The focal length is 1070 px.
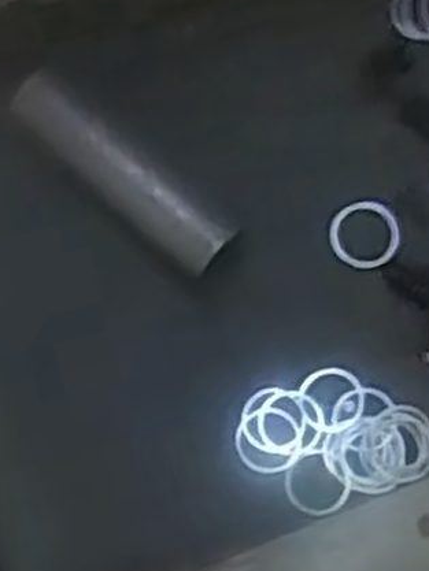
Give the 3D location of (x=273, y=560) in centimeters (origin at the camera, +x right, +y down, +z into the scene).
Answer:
(1.9, 9.1, 34.7)

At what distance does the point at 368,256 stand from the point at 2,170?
136 millimetres

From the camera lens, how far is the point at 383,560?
1.132ft

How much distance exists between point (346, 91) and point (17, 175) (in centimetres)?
12.6

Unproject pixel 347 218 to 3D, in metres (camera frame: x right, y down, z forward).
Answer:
(0.049, -0.025, 0.399)

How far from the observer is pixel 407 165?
40.2 centimetres

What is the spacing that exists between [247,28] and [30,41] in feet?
0.269

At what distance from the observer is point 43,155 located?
0.390 meters

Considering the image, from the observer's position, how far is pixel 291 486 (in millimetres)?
375

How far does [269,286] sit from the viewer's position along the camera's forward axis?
390mm

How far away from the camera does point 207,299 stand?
15.30 inches

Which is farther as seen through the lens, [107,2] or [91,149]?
[107,2]

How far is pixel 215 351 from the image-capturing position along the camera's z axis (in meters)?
0.387

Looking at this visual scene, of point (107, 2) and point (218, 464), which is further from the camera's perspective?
point (107, 2)

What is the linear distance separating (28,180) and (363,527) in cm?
17.1

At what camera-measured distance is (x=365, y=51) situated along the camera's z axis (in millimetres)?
414

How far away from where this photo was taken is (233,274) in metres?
0.389

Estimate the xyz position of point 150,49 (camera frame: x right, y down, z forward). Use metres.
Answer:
(-0.024, -0.089, 0.415)

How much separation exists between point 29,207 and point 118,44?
2.90 inches

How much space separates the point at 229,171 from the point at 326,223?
0.134ft
